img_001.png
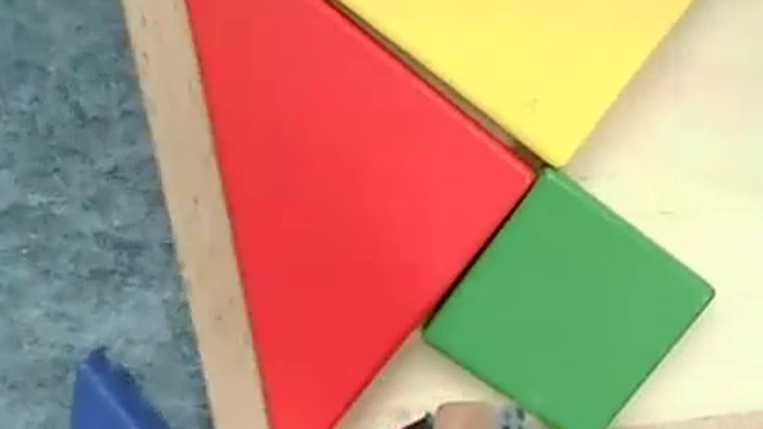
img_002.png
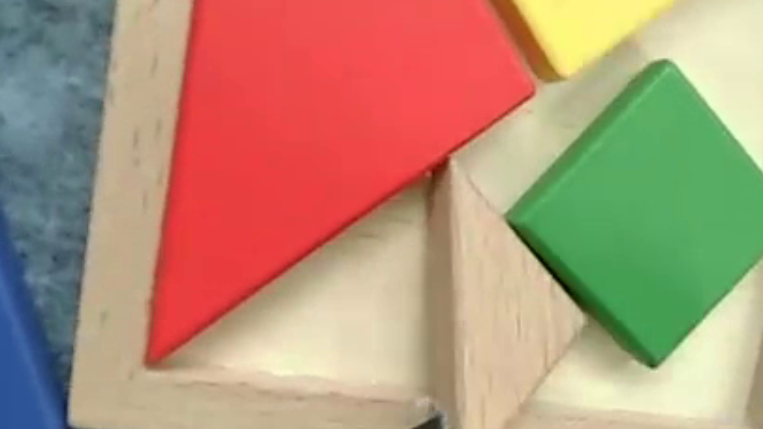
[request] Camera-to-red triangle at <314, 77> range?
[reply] 11.9 centimeters
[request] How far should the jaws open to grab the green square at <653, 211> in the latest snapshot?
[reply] 3.6 centimeters
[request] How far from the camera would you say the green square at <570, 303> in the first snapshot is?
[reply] 14.1 centimeters
